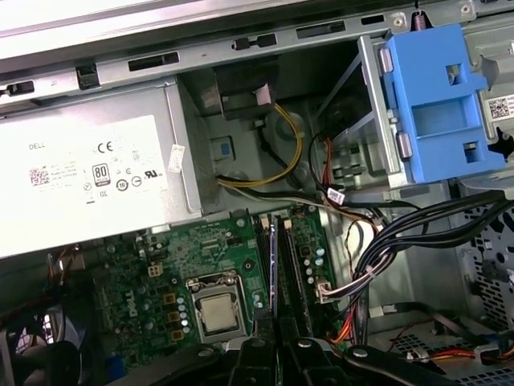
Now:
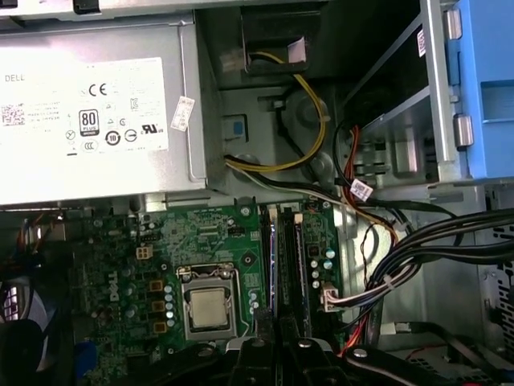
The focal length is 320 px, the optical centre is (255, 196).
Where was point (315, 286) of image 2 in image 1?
[310, 282]
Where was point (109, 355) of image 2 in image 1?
[135, 365]
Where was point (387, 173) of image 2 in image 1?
[363, 173]
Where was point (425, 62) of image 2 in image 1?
[367, 91]
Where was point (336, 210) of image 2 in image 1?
[321, 211]
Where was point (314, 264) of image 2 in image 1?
[307, 263]
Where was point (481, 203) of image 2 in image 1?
[445, 193]
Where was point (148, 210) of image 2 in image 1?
[154, 232]
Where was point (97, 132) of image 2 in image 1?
[109, 181]
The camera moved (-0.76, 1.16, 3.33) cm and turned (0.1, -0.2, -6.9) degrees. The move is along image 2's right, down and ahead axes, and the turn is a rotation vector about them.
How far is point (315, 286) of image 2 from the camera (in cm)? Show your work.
Match in image 1: (310, 282)
Lens distortion: small
Without the rotation = (310, 282) rotated by (-0.1, 0.2, 6.9) degrees = (300, 289)
Disparity in x = 300 - 315 = -15 px
Pixels from centre = 300 - 255 = 45 px
Depth = (focal length · move right - pixels from centre · move ahead) / disparity = (320 · (-0.76) - 45 · 3.33) / (-15) = (-243.2 - 149.85) / (-15) = -393.05 / (-15) = 26.2 cm
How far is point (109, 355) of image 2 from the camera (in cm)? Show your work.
Match in image 1: (135, 365)
Lens distortion: small
Without the rotation = (135, 365) rotated by (-0.1, 0.2, 6.9) degrees = (117, 350)
Disparity in x = 117 - 109 = 8 px, too small to triangulate
Depth by eye ≈ 28.0 cm
